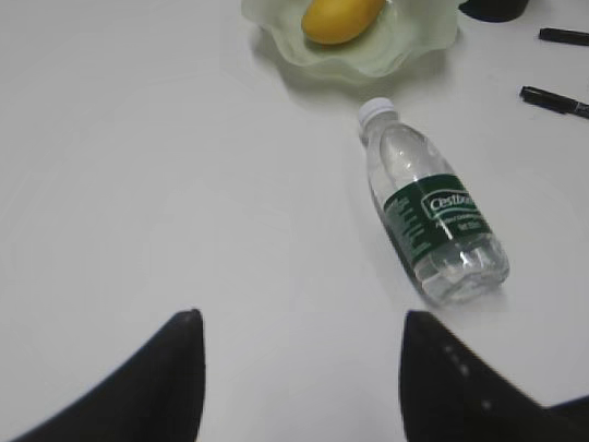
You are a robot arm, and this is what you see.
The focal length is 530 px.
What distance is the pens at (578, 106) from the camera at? Approx. 18.8 inches.
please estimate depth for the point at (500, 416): Approx. 3.1 inches.
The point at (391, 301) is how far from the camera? Approx. 15.1 inches.
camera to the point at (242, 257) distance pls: Approx. 15.8 inches.
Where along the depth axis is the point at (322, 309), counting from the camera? Approx. 14.9 inches.
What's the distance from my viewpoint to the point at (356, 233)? Approx. 16.3 inches.
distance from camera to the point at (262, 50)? Approx. 20.7 inches.
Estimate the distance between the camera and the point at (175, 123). Approx. 18.6 inches.
